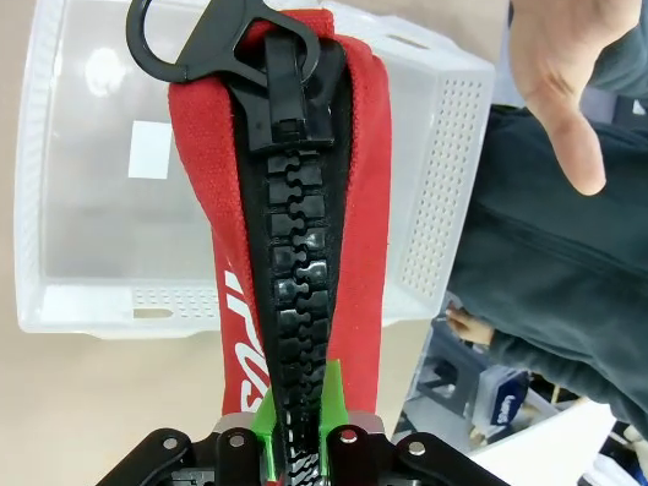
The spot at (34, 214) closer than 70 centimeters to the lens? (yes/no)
Yes
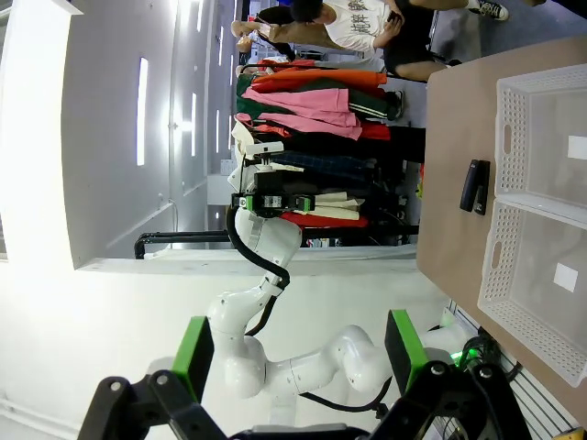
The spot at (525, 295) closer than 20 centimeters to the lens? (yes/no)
No
